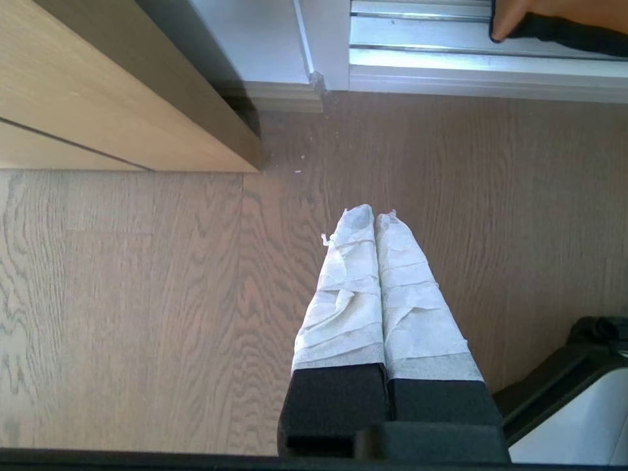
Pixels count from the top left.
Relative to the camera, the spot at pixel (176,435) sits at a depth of 63.6 centimeters.
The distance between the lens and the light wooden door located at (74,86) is 27.7 centimeters.
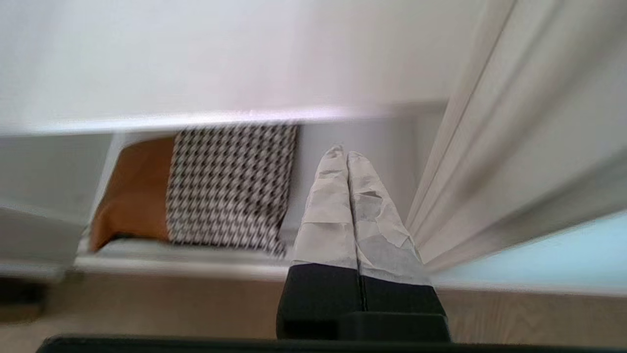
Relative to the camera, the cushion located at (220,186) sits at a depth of 57.8 centimeters.
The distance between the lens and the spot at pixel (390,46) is 22.1 centimeters.
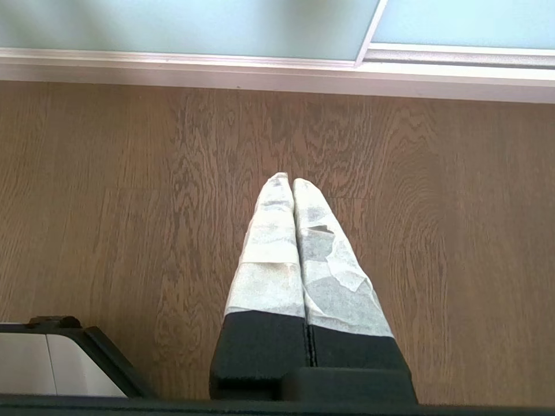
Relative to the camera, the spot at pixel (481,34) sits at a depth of 62.9 centimeters.
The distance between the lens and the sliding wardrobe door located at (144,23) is 60.8 centimeters.
